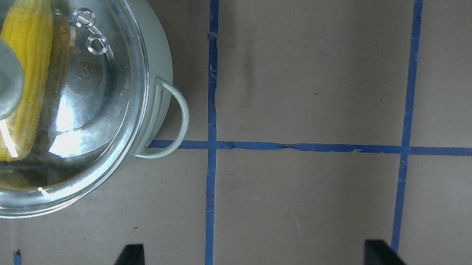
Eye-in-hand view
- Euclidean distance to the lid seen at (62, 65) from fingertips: 12.3 in
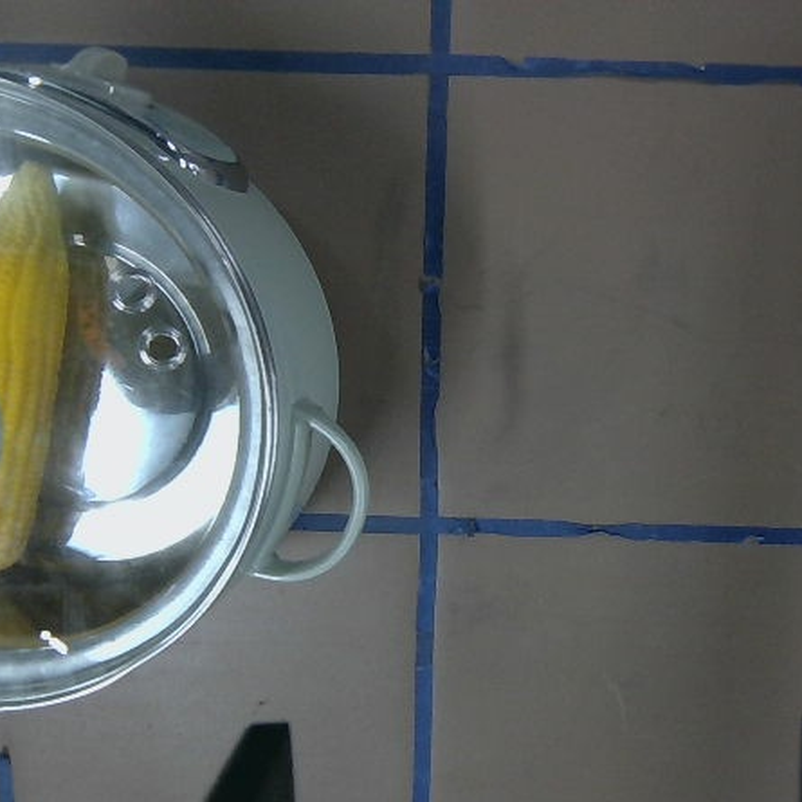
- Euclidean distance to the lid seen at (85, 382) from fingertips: 12.6 in
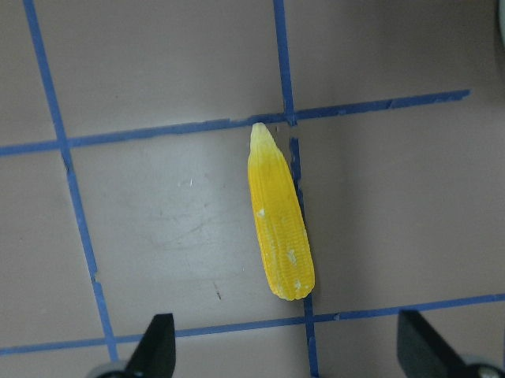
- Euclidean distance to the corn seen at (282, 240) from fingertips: 7.5 in
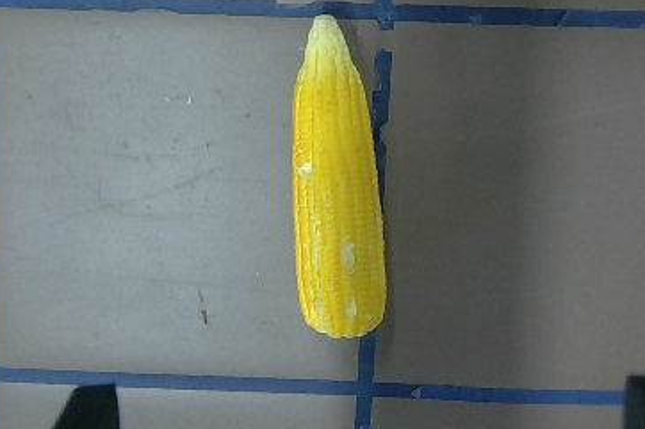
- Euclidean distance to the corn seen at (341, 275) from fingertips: 11.7 in
